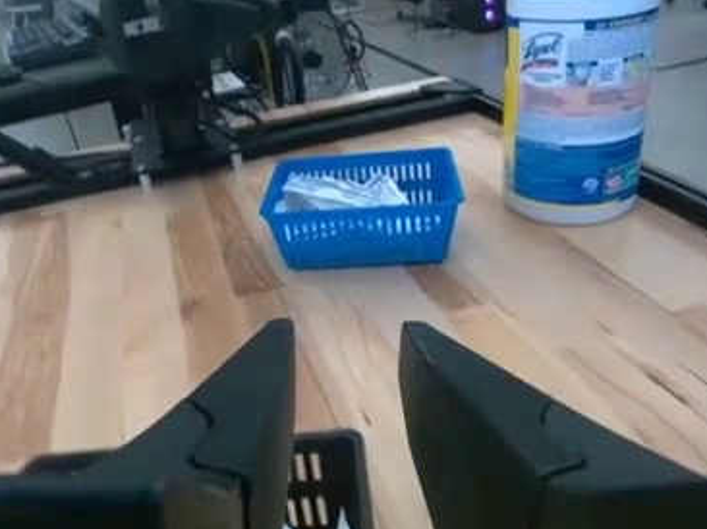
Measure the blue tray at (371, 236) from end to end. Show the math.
Real size ≈ 14.3 cm
Opposite edges: (263, 217), (460, 203)
Size in pixels = √((460 − 263)² + (217 − 203)²) = 197 px
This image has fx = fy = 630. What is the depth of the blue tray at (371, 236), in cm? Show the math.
Depth = focal length × real size ÷ size in pixels = 630 × 14.3 ÷ 197 = 45.7 cm
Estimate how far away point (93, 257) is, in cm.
57.4
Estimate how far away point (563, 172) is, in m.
0.482
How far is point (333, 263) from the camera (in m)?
0.491
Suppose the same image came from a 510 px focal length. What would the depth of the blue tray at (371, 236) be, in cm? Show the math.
Depth = focal length × real size ÷ size in pixels = 510 × 14.3 ÷ 197 = 37.0 cm
